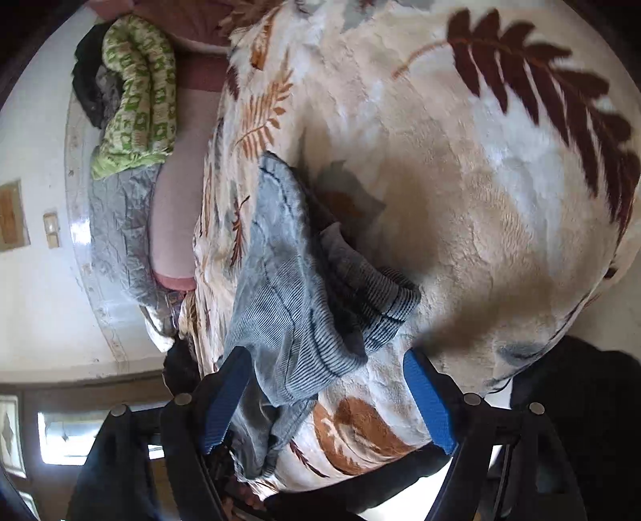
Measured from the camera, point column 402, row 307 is 10.6 cm away.
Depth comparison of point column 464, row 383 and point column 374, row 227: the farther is point column 374, row 227.
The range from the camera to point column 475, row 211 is 8.3 cm.
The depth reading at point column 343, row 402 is 17.0 cm.
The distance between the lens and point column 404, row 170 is 10.5 cm.
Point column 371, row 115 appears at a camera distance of 11.3 cm.
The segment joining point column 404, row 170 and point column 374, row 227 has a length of 3.4 cm.
